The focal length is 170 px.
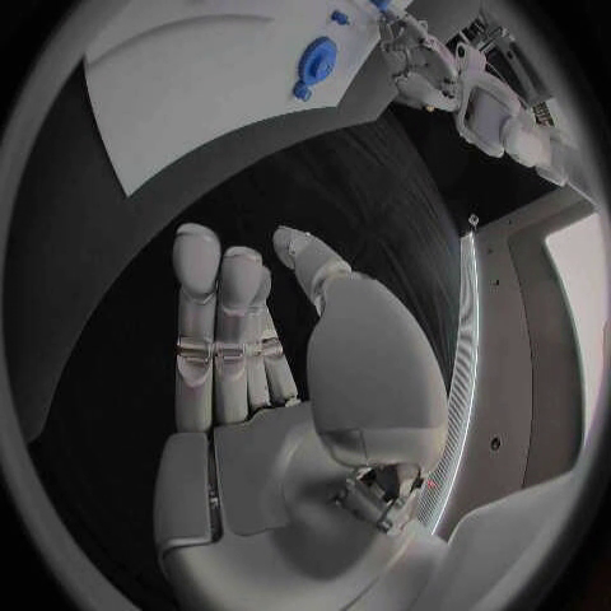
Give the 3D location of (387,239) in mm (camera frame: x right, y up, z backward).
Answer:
(576, 345, -1016)

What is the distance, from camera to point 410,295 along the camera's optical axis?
41.81 inches

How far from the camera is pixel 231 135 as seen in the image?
0.530 feet

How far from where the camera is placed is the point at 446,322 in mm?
1335

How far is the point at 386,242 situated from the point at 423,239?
2.138ft

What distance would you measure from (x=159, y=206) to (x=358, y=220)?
3.098 ft

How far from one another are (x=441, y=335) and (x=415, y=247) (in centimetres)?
69.1

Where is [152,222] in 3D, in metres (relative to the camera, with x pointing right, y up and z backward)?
(-0.182, 0.082, -0.155)

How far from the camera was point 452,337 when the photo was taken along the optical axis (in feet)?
4.573

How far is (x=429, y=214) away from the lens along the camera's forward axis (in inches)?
58.26

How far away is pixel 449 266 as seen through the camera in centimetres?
158.7

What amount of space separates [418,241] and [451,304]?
0.822 m

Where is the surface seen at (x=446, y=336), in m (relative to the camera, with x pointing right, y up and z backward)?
(1.423, -0.247, -1.306)

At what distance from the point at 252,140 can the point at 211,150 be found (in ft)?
0.235

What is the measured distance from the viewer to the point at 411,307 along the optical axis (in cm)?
104.6

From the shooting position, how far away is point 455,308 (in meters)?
1.520

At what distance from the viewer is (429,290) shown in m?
1.218

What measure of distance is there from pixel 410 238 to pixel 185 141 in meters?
1.482
